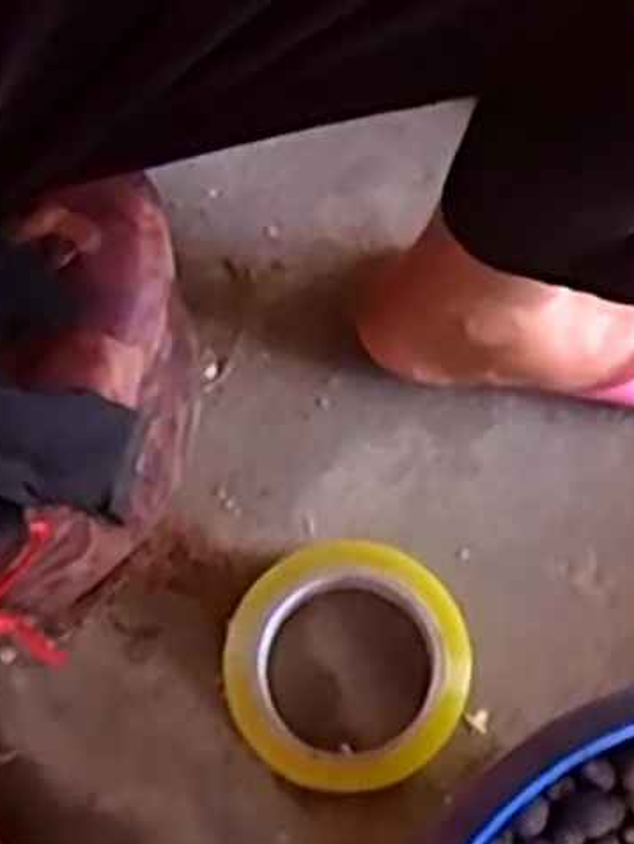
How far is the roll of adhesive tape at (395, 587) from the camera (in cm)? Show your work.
Endpoints: (347, 538), (347, 793)
True span ≈ 12.0 cm
Apparent span = 793 - 538 = 255 px
Focal length ≈ 1300 px
Depth = focal length · true span / apparent span = 1300 · 12.0 / 255 = 61.2 cm
